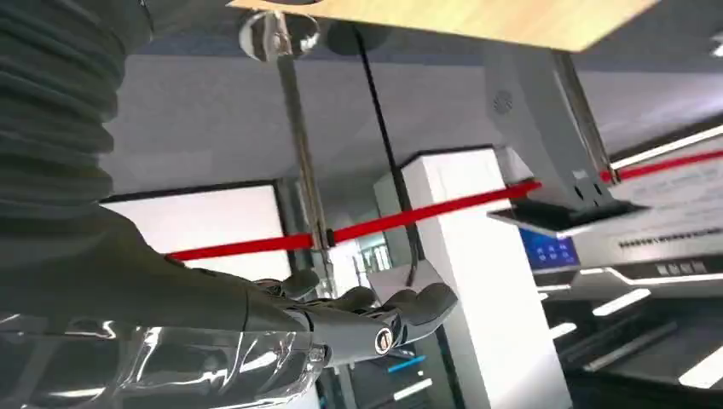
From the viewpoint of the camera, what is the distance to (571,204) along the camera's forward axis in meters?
1.246

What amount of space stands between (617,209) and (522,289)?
267.1 cm

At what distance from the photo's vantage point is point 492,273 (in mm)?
3604

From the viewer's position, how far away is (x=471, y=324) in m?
3.403

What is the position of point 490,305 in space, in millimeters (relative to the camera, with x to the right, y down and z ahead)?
(1233, 936, 3523)

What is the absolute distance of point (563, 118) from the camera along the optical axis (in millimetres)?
1398

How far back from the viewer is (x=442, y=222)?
351.7cm

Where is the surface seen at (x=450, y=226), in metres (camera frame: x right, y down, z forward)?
(0.850, 0.177, 3.538)

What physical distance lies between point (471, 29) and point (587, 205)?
1.018 m

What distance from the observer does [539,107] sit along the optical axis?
138.6 centimetres

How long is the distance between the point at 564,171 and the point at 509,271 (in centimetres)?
261.6

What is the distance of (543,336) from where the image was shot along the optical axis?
12.088ft

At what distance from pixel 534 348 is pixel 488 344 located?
1.852ft

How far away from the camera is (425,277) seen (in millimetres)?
1526

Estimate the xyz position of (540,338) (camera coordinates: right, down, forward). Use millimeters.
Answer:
(1791, 1311, 3666)

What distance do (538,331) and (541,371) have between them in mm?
385

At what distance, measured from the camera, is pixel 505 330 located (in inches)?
138.86
